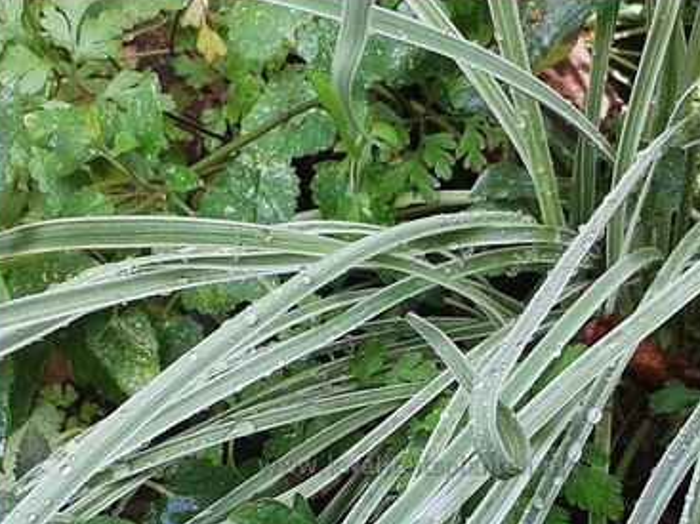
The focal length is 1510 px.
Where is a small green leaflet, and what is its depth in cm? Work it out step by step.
Location: (252, 193)
Edges: (201, 201), (298, 185)
Size in the image = sqrt((298 - 201)^2 + (201 - 185)^2) = 98 px
Actual size ≈ 3.1 cm
Depth = focal length * actual size / size in the image = 1510 * 3.1 / 98 = 47.8 cm
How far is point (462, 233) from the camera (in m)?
0.447
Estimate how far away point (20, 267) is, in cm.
46.2
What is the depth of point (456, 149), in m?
0.505
